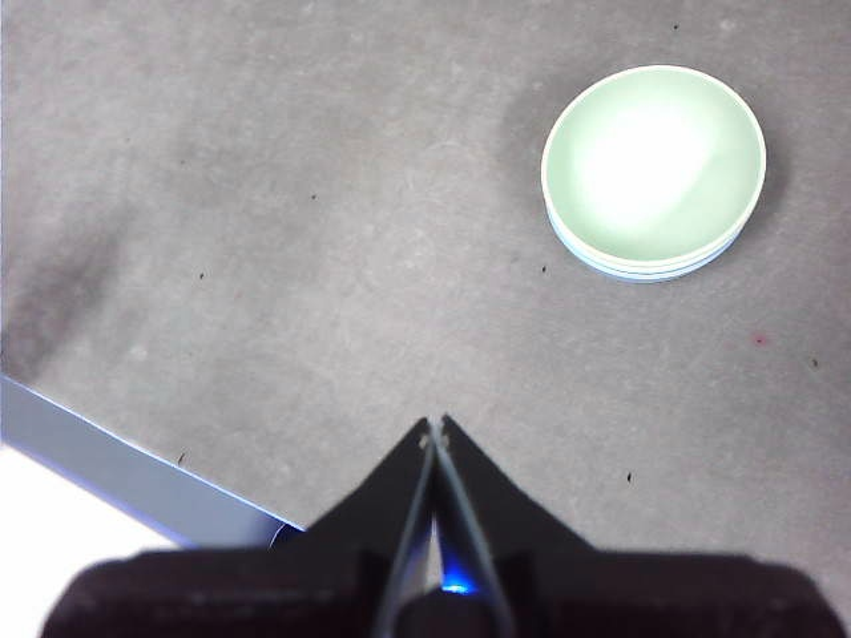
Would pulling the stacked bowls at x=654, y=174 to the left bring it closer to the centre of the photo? Yes
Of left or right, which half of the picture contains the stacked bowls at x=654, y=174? Right
